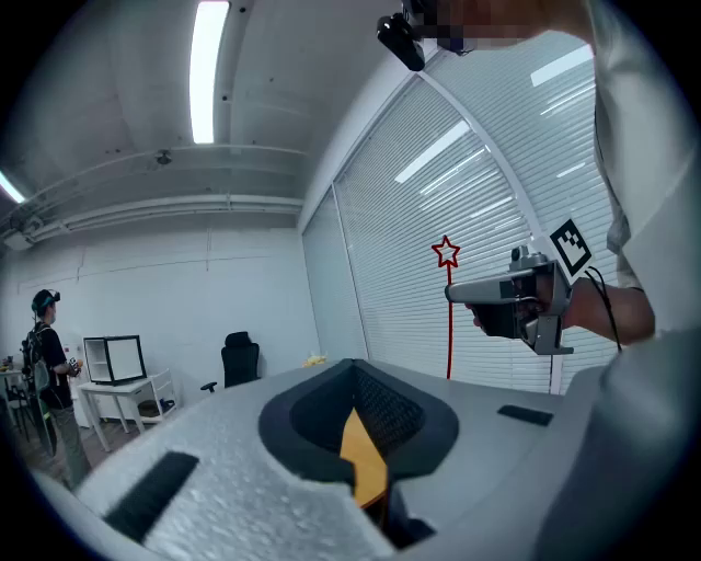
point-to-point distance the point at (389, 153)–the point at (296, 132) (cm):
193
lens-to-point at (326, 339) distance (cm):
193
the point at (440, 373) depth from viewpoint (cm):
75
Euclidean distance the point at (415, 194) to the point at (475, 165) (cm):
34
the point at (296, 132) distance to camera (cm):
186
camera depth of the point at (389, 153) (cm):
91
